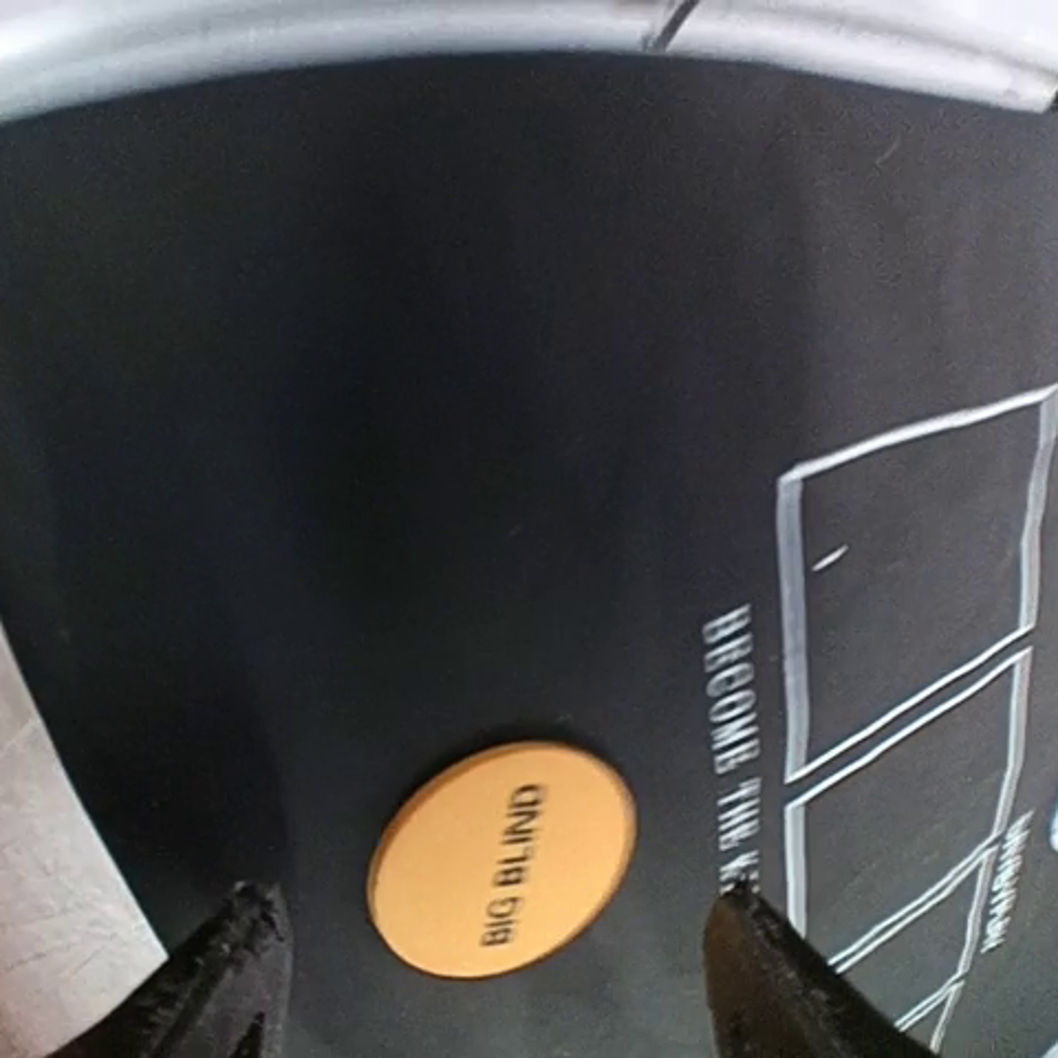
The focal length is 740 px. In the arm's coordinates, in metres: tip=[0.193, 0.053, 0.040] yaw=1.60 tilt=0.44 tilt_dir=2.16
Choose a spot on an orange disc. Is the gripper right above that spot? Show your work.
Orange disc: pixel (501, 856)
Where the gripper would land: (447, 844)
Error right in the picture ≈ 0.010 m
Error up in the picture ≈ -0.005 m
Picture right, in the arm's axes = (cos(yaw), sin(yaw)) = (cos(1.60), sin(1.60)) = (-0.029, 1.000)
Picture up, in the arm's axes = (-sin(yaw), cos(yaw)) = (-1.000, -0.029)
Move = error right × picture right + error up × picture up = 0.010 × (-0.029, 1.000) + (-0.005) × (-1.000, -0.029) = (0.005, 0.010) m
Goal = tip + move = (0.193, 0.053) + (0.005, 0.010) = (0.198, 0.063) m
Length of the move = √(0.005² + 0.010²) = 0.011 m
Lined up (within 0.02 m)? 0.011 < 0.02, so yes
